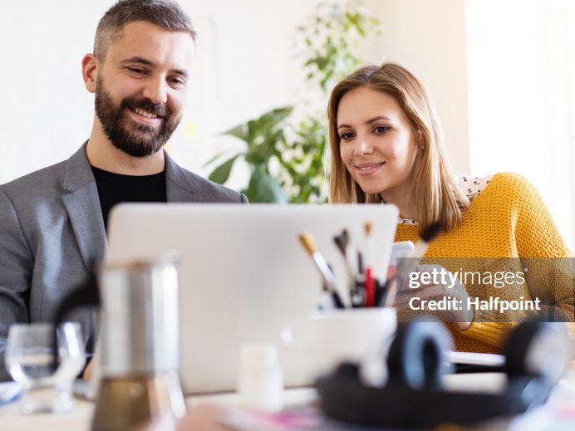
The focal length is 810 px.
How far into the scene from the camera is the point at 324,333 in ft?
3.33

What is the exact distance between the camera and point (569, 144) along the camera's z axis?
3966 mm

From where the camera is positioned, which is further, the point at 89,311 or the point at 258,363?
the point at 89,311

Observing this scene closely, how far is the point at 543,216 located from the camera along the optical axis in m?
2.09

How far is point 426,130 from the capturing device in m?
2.18

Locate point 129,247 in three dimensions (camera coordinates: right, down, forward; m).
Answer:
(-0.20, 0.04, 1.04)

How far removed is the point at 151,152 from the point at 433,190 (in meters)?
0.73

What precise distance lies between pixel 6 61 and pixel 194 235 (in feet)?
8.55

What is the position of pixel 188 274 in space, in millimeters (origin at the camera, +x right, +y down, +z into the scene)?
(-132, 78, 1087)

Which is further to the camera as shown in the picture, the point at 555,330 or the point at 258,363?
the point at 258,363

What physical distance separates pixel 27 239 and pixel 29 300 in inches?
4.9

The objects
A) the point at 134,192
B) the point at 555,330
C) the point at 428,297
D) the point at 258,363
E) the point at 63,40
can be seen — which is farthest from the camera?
the point at 63,40

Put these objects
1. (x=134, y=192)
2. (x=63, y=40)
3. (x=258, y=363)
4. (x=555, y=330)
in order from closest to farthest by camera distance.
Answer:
(x=555, y=330)
(x=258, y=363)
(x=134, y=192)
(x=63, y=40)

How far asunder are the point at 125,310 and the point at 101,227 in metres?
0.98

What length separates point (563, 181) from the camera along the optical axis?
3954 millimetres

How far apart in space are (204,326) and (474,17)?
130 inches

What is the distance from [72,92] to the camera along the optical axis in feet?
11.6

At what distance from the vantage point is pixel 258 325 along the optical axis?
1115mm

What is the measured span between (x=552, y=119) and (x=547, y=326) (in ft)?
11.5

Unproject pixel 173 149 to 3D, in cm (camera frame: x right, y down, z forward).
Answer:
(-53, -31, 381)

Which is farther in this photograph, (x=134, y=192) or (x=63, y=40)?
(x=63, y=40)

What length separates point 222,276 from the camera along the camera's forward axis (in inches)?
43.1

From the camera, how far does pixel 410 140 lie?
86.1 inches
